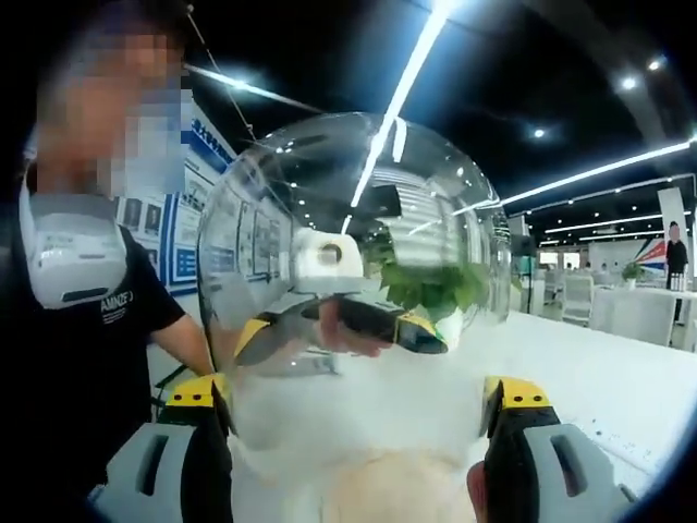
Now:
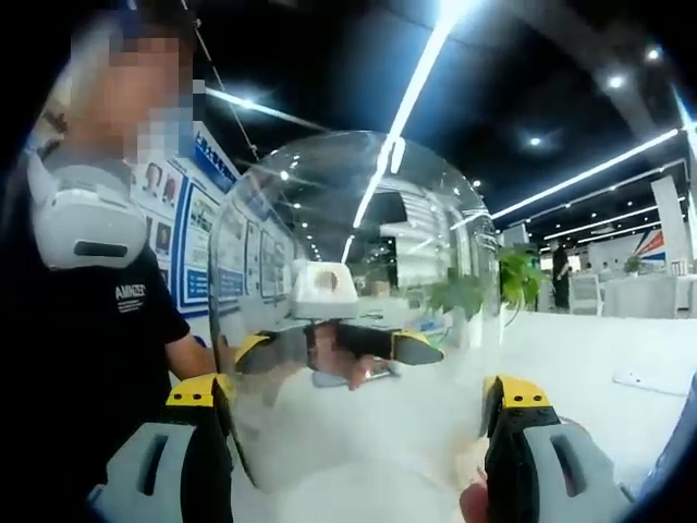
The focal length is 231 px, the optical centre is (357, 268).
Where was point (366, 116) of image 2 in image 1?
[362, 97]
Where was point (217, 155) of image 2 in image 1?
[211, 134]
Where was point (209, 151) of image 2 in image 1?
[203, 131]
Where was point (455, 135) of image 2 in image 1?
[455, 121]
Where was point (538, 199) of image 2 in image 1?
[540, 193]
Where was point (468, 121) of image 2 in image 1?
[469, 107]
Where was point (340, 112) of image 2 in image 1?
[334, 94]
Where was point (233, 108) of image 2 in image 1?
[228, 89]
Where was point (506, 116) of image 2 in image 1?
[509, 104]
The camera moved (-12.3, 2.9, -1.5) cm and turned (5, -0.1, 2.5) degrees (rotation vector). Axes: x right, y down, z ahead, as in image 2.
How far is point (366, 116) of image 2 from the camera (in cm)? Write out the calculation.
In image 1: (362, 97)
Lens distortion: too large to triangulate
Depth by eye ≈ 222.8 cm
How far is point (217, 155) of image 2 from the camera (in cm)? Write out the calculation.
In image 1: (211, 134)
Lens distortion: too large to triangulate
Depth by eye ≈ 200.5 cm
